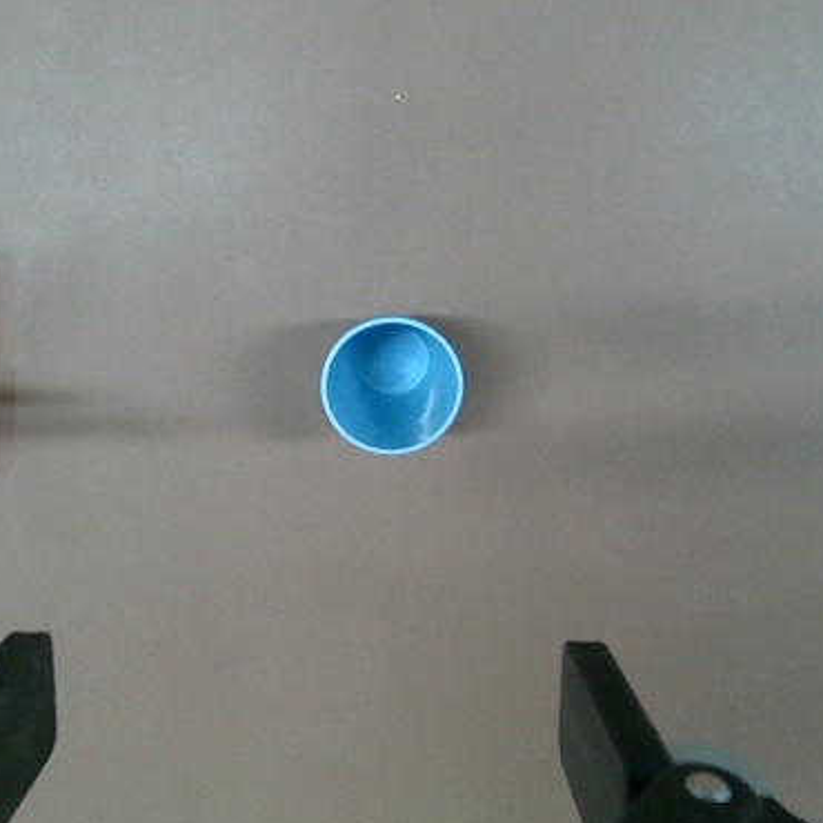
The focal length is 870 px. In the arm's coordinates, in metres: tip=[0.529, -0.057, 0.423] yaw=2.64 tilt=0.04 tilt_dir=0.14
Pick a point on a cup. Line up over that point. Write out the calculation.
Cup: at (392, 383)
Spot straight below the gripper: (370, 382)
Error right in the image ~ 0.014 m
Error up in the image ~ -0.001 m
Image right, in the arm's axes = (cos(yaw), sin(yaw)) = (cos(2.64), sin(2.64)) = (-0.877, 0.481)
Image up, in the arm's axes = (-sin(yaw), cos(yaw)) = (-0.481, -0.877)
Move = error right * image right + error up * image up = 0.014 * (-0.877, 0.481) + (-0.001) * (-0.481, -0.877) = (-0.012, 0.008) m
Goal = tip + move = (0.529, -0.057) + (-0.012, 0.008) = (0.517, -0.049) m
Length of the move = sqrt((-0.012)**2 + 0.008**2) = 0.014 m
Lined up to begin with (within 0.02 m)? 0.014 < 0.02, so yes
